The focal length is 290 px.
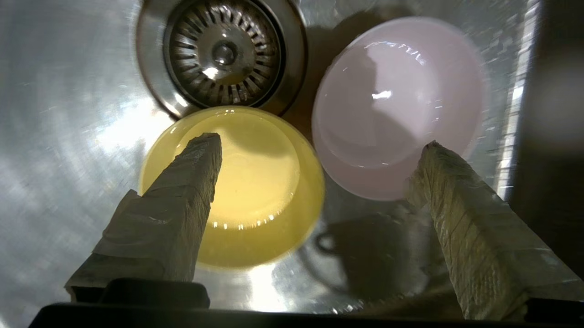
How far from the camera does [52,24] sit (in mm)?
189

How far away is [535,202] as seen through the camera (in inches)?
9.65

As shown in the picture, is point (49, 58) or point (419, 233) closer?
point (49, 58)

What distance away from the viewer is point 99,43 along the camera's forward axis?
196mm

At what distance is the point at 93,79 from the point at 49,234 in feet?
0.433

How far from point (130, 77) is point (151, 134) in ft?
0.137

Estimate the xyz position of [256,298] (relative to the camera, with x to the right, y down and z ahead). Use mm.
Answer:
(-35, 128, 280)

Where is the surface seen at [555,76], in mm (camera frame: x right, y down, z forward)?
(204, -69, 227)

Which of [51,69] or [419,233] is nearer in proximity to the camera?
[51,69]

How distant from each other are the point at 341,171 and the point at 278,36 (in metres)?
0.110

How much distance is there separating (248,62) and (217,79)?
26mm

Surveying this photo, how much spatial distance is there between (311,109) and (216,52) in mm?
82

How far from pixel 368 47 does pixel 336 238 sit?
16.4 centimetres

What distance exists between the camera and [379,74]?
227mm

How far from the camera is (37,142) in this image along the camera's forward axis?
0.688ft

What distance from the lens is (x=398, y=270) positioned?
0.286 meters

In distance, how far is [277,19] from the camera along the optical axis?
0.212 metres

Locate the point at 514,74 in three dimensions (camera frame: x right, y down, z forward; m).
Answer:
(0.180, -0.074, 0.237)

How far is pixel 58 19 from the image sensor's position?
189 millimetres

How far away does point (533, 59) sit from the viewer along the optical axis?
0.764ft
